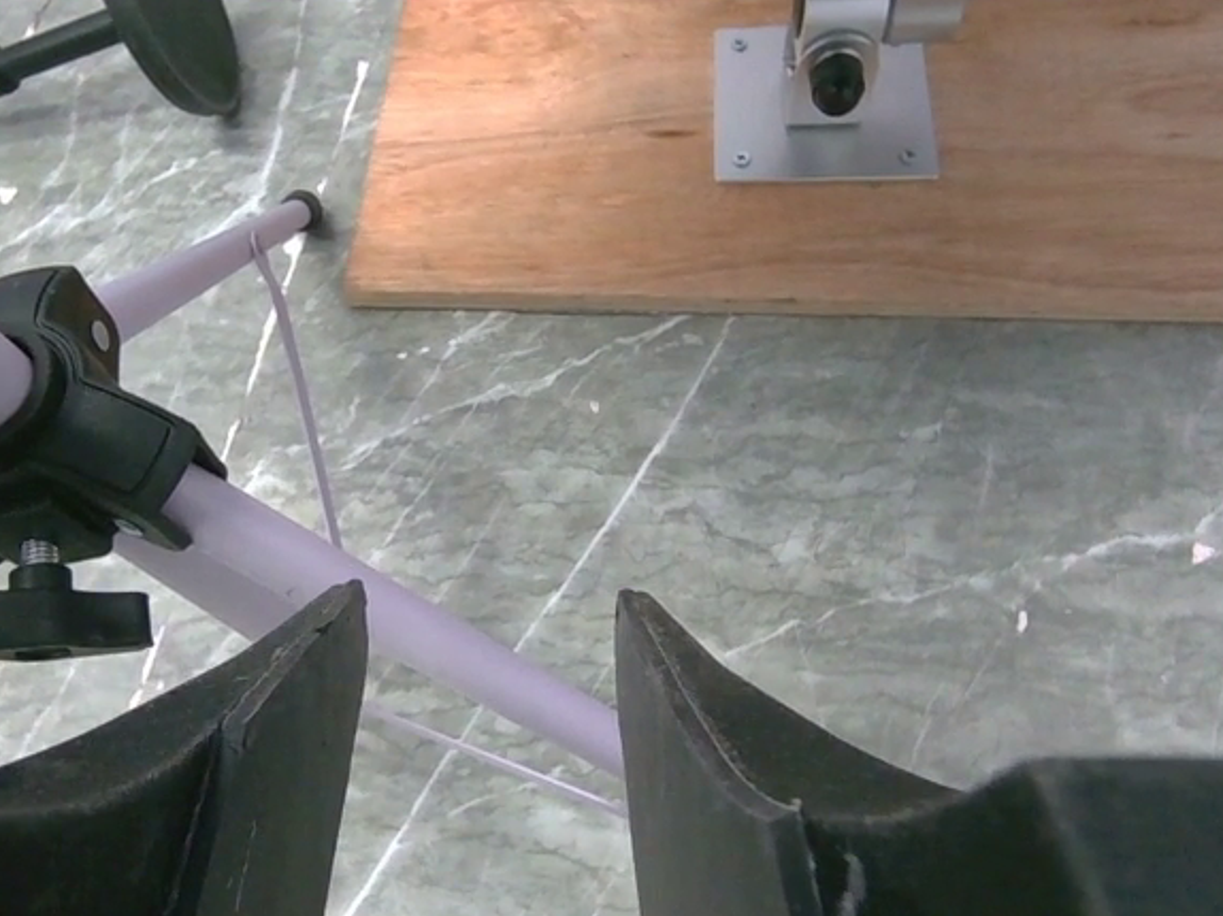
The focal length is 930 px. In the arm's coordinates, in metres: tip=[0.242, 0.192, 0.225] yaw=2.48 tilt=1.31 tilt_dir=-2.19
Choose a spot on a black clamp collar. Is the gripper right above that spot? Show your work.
Black clamp collar: pixel (7, 465)
Where the gripper would land: (538, 691)
Offset right in the image ~ -0.077 m
Offset up in the image ~ 0.020 m
Image right, in the arm's axes = (cos(yaw), sin(yaw)) = (cos(2.48), sin(2.48)) = (-0.789, 0.614)
Image up, in the arm's axes = (-sin(yaw), cos(yaw)) = (-0.614, -0.789)
Move = offset right * image right + offset up * image up = -0.077 * (-0.789, 0.614) + 0.020 * (-0.614, -0.789) = (0.048, -0.063) m
New position = tip + move = (0.242, 0.192) + (0.048, -0.063) = (0.290, 0.129) m
Distance to move = sqrt(0.048**2 + (-0.063)**2) = 0.079 m
Lined up (within 0.02 m)? 0.079 >= 0.02, so no
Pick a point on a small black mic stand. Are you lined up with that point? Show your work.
Small black mic stand: pixel (167, 39)
Where the gripper would land: (538, 691)
Offset right in the image ~ -0.189 m
Offset up in the image ~ 0.334 m
Image right, in the arm's axes = (cos(yaw), sin(yaw)) = (cos(2.48), sin(2.48)) = (-0.789, 0.614)
Image up, in the arm's axes = (-sin(yaw), cos(yaw)) = (-0.614, -0.789)
Move = offset right * image right + offset up * image up = -0.189 * (-0.789, 0.614) + 0.334 * (-0.614, -0.789) = (-0.056, -0.380) m
New position = tip + move = (0.242, 0.192) + (-0.056, -0.380) = (0.186, -0.188) m
Distance to move = sqrt((-0.056)**2 + (-0.380)**2) = 0.384 m
Lined up (within 0.02 m)? 0.384 >= 0.02, so no
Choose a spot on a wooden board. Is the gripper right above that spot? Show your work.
Wooden board: pixel (987, 220)
Where the gripper would land: (538, 691)
Offset right in the image ~ 0.180 m
Offset up in the image ~ 0.235 m
Image right, in the arm's axes = (cos(yaw), sin(yaw)) = (cos(2.48), sin(2.48)) = (-0.789, 0.614)
Image up, in the arm's axes = (-sin(yaw), cos(yaw)) = (-0.614, -0.789)
Move = offset right * image right + offset up * image up = 0.180 * (-0.789, 0.614) + 0.235 * (-0.614, -0.789) = (-0.286, -0.075) m
New position = tip + move = (0.242, 0.192) + (-0.286, -0.075) = (-0.044, 0.117) m
Distance to move = sqrt((-0.286)**2 + (-0.075)**2) = 0.296 m
Lined up (within 0.02 m)? 0.296 >= 0.02, so no
